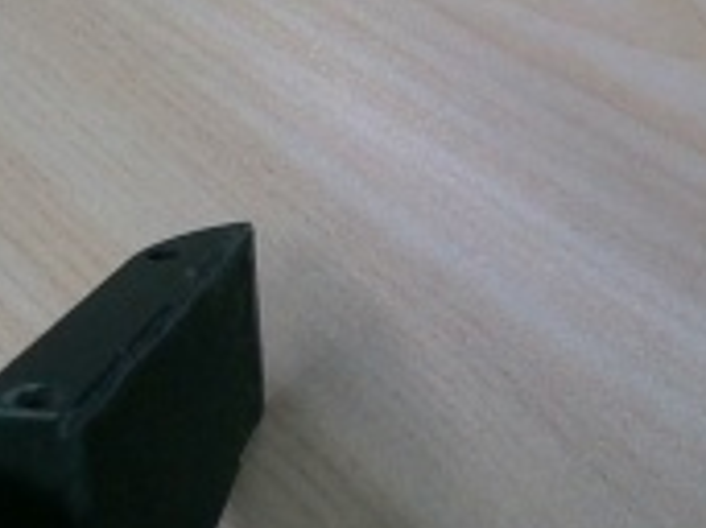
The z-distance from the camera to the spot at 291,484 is 10.3 centimetres.
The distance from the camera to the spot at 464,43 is 12.6 centimetres.
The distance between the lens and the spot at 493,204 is 11.4 centimetres.
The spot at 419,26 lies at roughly 12.8 centimetres from the camera.
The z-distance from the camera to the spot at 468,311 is 10.8 centimetres.
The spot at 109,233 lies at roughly 12.1 centimetres from the camera.
